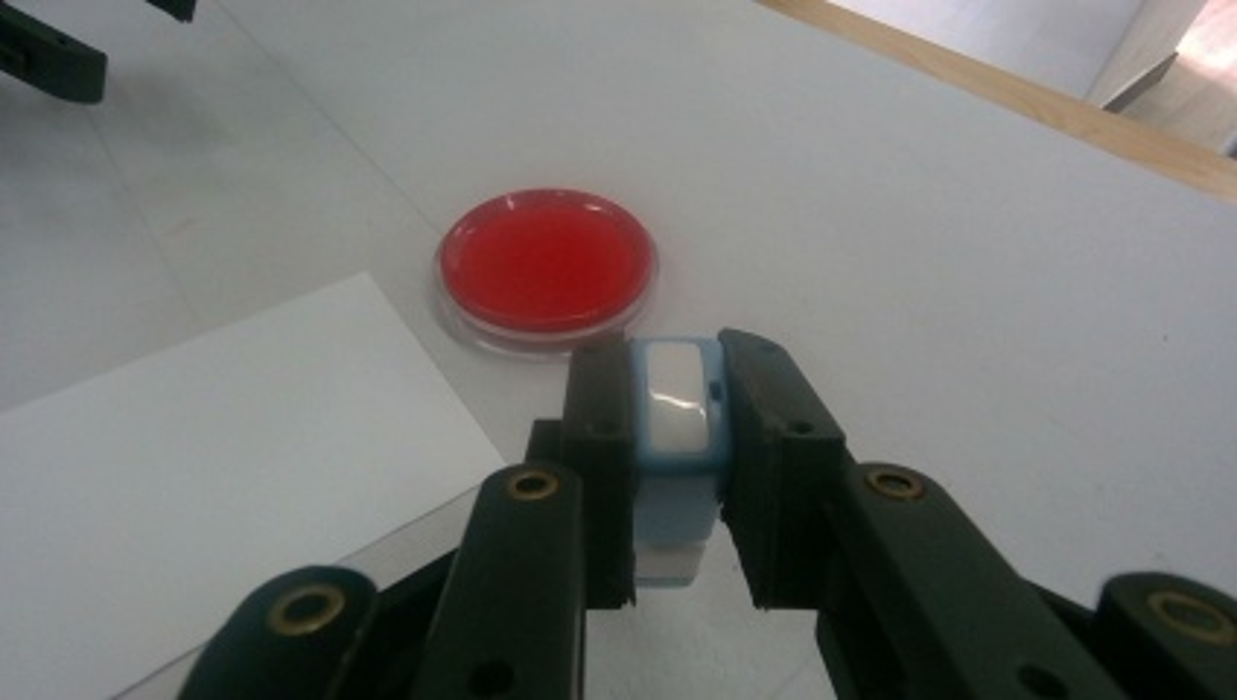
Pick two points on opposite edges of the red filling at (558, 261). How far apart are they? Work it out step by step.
True size ~ 7.5 cm
Endpoints: (439, 261), (652, 261)
Size in pixels = 652 - 439 = 213 px
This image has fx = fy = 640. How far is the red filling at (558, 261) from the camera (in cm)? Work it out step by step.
Distance = focal length * true size / size in pixels = 640 * 7.5 / 213 = 22.5 cm
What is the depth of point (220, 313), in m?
0.223
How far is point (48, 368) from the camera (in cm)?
20.3
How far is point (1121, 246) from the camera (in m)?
0.267
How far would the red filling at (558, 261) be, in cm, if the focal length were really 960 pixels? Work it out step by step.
Distance = focal length * true size / size in pixels = 960 * 7.5 / 213 = 33.8 cm
